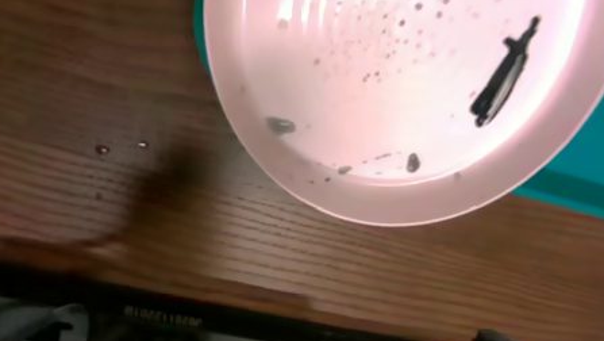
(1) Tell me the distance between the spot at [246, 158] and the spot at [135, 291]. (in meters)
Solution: About 0.111 m apart.
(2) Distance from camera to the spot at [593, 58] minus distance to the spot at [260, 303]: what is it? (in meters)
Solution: Approximately -0.072 m.
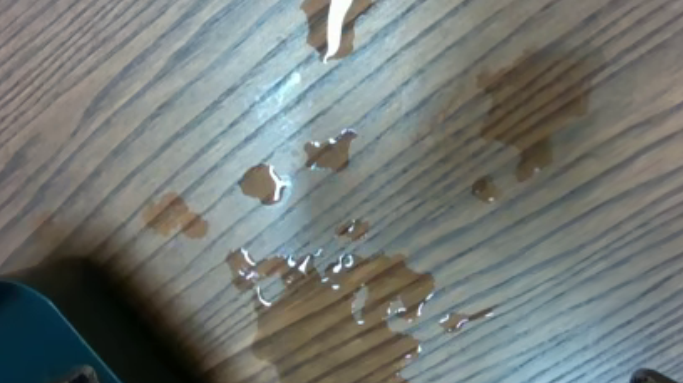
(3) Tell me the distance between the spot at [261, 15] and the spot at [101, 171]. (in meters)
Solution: About 0.092 m apart.
